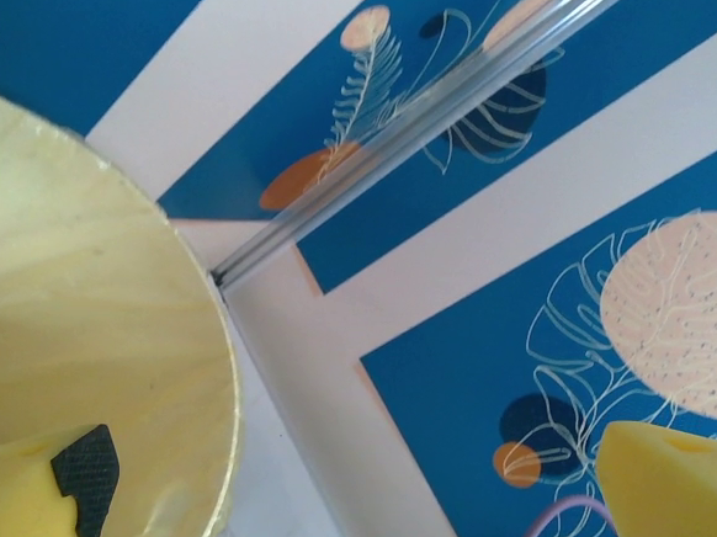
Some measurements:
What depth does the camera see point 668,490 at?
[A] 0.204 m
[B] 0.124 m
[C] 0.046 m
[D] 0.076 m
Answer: [D] 0.076 m
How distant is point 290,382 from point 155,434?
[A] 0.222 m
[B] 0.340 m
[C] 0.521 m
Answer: [C] 0.521 m
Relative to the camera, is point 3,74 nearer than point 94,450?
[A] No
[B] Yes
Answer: [A] No
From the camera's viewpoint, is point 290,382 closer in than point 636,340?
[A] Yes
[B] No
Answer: [B] No
